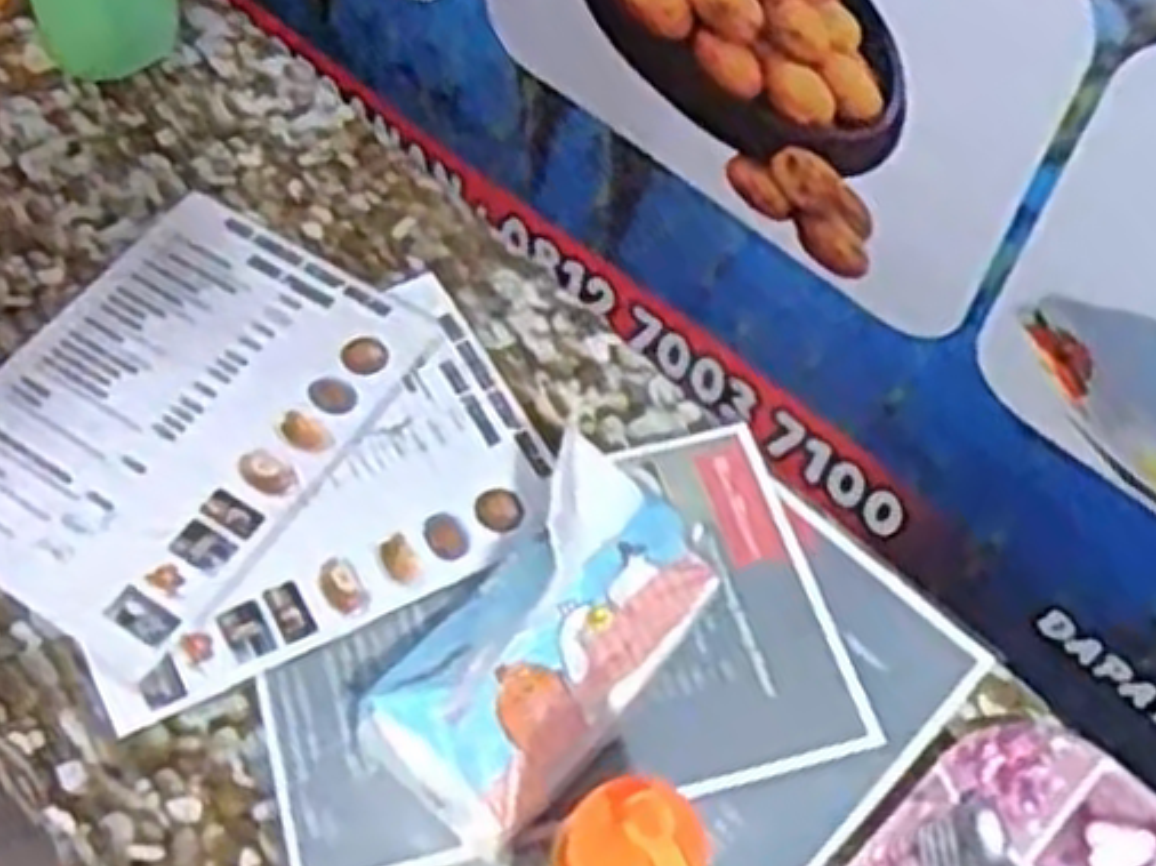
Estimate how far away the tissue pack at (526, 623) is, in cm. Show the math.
Edge pixels: (660, 494), (423, 803)
Physical span ≈ 20.7 cm
Apparent span = sqrt((660 - 423)^2 + (803 - 494)^2) = 389 px
Focal length ≈ 1530 px
Distance from the camera = focal length * physical span / apparent span = 1530 * 20.7 / 389 = 81.4 cm
